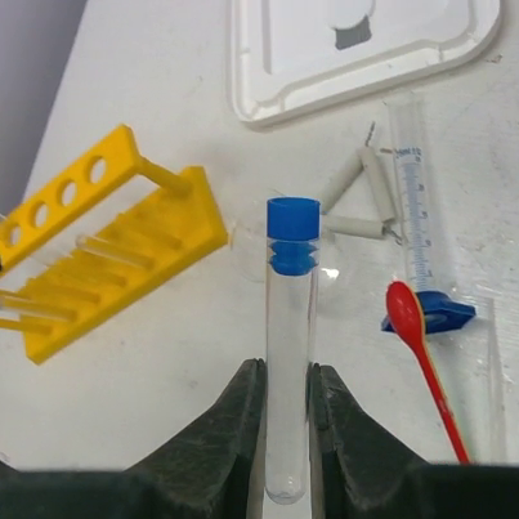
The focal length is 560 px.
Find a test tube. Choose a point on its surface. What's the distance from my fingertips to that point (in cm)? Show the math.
Where the fingertips would meet: pixel (288, 374), depth ~ 14.9 cm
Test tube: pixel (290, 210), depth ~ 12.9 cm
Ahead = object depth - fingertip depth = 12.9 - 14.9 = -2.0 cm
Right of the fingertips ~ 0.1 cm
Down from the fingertips ~ -4.0 cm
Straight-line distance = sqrt(ahead**2 + right**2 + down**2) = sqrt((-2.0)**2 + 0.1**2 + (-4.0)**2) = 4.5 cm
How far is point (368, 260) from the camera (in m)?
0.394
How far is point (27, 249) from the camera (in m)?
0.434
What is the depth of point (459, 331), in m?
0.356
